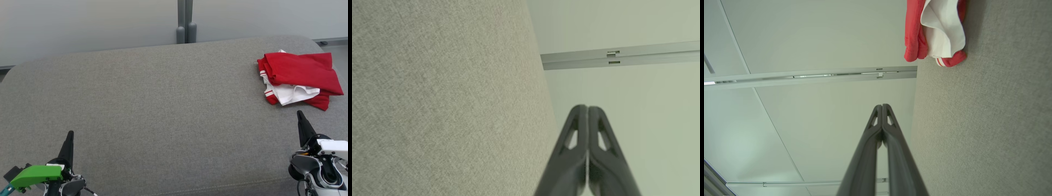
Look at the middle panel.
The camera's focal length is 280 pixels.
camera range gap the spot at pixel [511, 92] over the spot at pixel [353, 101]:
15.9 centimeters
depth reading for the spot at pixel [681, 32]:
65.4 centimeters
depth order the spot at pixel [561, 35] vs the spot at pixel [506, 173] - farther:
the spot at pixel [561, 35]
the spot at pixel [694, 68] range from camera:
69.9 centimeters
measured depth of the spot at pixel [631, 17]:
66.9 centimeters
